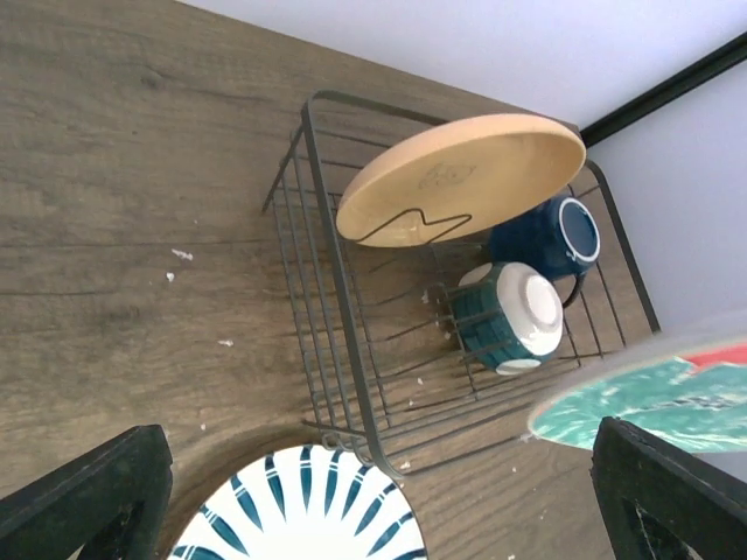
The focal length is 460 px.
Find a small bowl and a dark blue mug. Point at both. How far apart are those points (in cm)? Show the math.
Small bowl: pixel (510, 315), depth ≈ 41.3 cm
Dark blue mug: pixel (549, 233), depth ≈ 45.7 cm
Offset across the image ≈ 9.4 cm
Depth offset = 45.7 - 41.3 = 4.4 cm
Straight-line distance = √(offset across the image² + depth offset²) = √(9.4² + 4.4²) = 10.4 cm
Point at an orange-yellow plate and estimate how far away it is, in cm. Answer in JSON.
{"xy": [461, 177], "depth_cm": 38.4}
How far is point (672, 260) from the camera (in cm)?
76.9
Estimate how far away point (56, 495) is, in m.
0.064
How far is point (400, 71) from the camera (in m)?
0.559
